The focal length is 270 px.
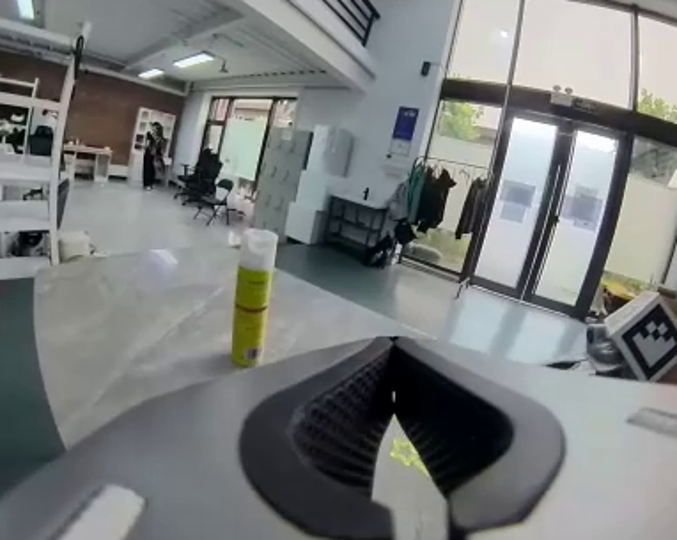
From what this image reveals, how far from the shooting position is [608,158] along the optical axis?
203.4cm

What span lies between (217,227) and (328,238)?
193.0 centimetres

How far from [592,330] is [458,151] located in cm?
351.9

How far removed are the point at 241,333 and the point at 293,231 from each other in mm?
3472

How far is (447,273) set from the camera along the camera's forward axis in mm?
3520

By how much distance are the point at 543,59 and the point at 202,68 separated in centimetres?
595.3

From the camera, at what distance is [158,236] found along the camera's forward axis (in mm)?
3436

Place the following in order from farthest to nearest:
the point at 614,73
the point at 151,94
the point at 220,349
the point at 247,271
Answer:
the point at 151,94 > the point at 614,73 > the point at 220,349 > the point at 247,271

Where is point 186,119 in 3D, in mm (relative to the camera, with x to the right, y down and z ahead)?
(-3734, -3322, 5408)

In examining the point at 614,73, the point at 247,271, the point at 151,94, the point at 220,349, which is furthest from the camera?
the point at 151,94

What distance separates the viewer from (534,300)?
2959 millimetres

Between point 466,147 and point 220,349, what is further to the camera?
point 466,147

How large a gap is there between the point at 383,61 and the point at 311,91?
1.354m

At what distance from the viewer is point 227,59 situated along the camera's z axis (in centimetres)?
359.2

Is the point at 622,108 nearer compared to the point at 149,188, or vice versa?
the point at 622,108

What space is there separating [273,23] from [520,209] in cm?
352.6

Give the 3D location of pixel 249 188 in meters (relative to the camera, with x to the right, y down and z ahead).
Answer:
(-1.835, -1.570, 5.188)

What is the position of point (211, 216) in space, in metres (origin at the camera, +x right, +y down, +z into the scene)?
(-2.266, -0.863, 4.601)

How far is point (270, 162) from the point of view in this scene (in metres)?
3.952

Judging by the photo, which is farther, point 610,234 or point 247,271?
point 610,234

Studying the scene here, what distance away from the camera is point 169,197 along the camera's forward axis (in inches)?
212.40

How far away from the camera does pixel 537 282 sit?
2889mm

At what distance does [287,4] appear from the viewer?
1809 mm
